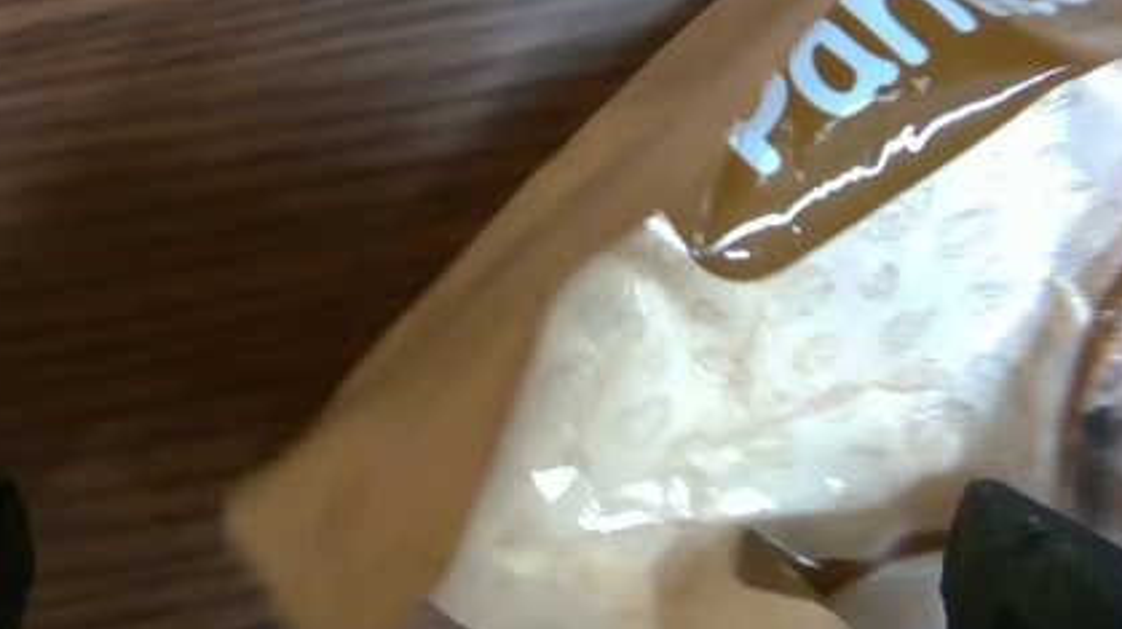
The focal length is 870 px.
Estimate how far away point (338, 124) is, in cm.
11.4
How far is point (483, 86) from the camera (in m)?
0.11
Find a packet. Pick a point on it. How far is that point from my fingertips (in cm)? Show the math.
Where the fingertips would meet: at (464, 529), depth ≈ 9.5 cm
Packet: at (748, 335), depth ≈ 10.5 cm
Forward = object depth - fingertip depth = 10.5 - 9.5 = 1.0 cm
Right of the fingertips ≈ 3.4 cm
Down from the fingertips ≈ -2.0 cm
Distance = √(forward² + right² + down²) = √(1.0² + 3.4² + (-2.0)²) = 4.1 cm
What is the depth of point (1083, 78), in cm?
10.4
